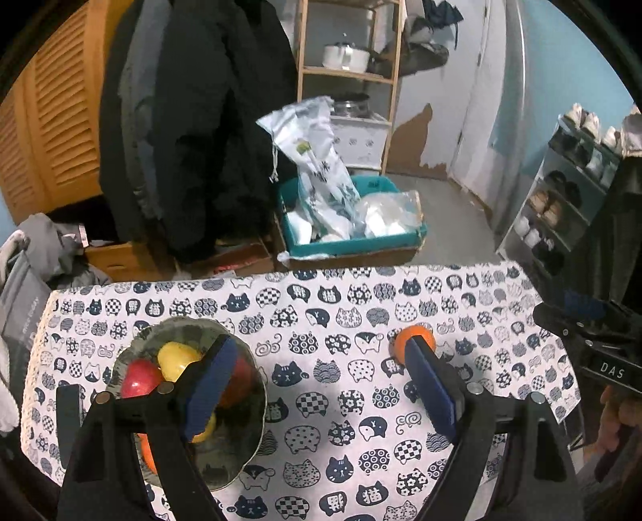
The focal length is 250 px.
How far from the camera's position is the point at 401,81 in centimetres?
77.8

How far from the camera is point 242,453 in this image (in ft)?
0.687

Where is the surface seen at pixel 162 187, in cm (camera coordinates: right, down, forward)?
(-33.4, -17.6, 42.5)

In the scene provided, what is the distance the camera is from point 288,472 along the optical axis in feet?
0.684

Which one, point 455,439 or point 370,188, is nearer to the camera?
point 455,439

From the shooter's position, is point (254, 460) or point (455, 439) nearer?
point (455, 439)

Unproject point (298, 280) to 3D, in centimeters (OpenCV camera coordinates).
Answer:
(-3.4, 1.6, 40.1)

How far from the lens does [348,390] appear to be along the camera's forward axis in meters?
0.299

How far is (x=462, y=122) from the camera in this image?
4.399 feet

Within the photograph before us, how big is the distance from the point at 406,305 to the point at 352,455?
261 millimetres

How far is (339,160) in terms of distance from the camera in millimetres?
622

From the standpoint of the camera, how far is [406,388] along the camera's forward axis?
31.1 cm

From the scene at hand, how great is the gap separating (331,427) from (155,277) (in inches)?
31.47

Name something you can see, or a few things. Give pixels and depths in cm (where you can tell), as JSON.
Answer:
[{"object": "black phone", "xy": [68, 417]}, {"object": "bowl", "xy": [245, 437], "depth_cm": 22.3}]

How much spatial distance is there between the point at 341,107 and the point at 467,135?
1321 mm

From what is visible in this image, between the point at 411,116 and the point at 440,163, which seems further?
the point at 440,163

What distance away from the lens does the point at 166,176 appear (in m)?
0.408

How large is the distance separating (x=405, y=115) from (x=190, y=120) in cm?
144.8
